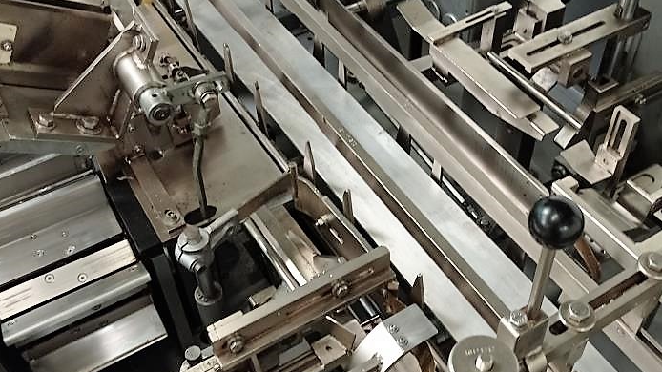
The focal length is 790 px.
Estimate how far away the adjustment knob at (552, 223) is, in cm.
46.2
